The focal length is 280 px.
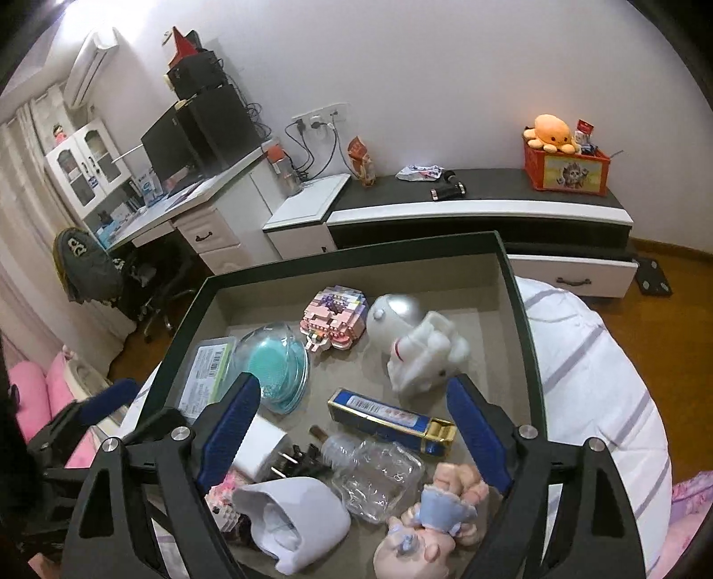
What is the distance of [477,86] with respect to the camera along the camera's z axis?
28.00 inches

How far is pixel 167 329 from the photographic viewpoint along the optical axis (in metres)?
1.578

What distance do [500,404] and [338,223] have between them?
0.934m

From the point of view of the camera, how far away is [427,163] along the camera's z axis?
1.052m

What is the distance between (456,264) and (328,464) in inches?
6.63

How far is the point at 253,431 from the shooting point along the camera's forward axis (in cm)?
16.3

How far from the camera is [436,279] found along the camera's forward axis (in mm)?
212

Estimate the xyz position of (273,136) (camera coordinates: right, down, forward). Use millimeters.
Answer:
(-377, -818, 1116)

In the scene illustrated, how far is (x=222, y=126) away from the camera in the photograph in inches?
34.51

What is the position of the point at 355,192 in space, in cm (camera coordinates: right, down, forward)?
(1.6, -48.5, 110.9)

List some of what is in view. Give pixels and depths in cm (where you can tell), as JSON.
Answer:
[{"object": "dark-rimmed tray", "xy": [517, 285]}, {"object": "low black-topped cabinet", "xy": [490, 196], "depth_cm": 81.5}, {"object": "doll", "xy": [441, 512], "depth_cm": 9.8}, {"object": "white fan", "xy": [290, 517], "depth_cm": 10.0}, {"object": "red toy box", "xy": [566, 167], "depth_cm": 64.6}, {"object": "office chair", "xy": [134, 276], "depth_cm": 132.4}]

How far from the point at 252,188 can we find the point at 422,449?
45.97 inches

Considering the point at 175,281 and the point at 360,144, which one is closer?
the point at 360,144

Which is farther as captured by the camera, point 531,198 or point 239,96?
point 239,96

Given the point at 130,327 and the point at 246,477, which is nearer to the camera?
the point at 246,477

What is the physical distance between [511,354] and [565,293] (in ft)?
0.336

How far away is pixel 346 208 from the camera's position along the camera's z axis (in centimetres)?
103.7

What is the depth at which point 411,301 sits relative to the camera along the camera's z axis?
0.578 feet
